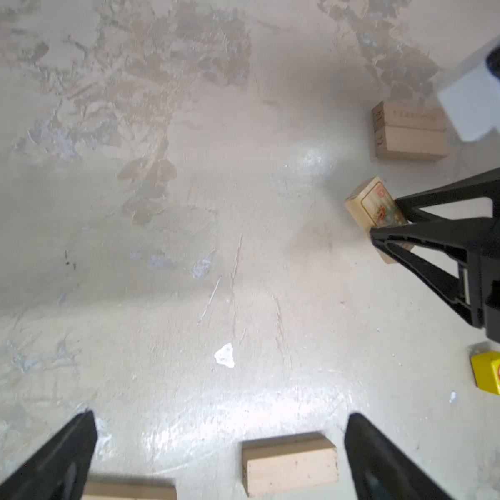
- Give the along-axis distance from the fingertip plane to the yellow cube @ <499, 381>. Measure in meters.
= 0.11
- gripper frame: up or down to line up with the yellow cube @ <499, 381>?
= down
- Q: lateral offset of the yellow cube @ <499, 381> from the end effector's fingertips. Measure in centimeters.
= right: 26
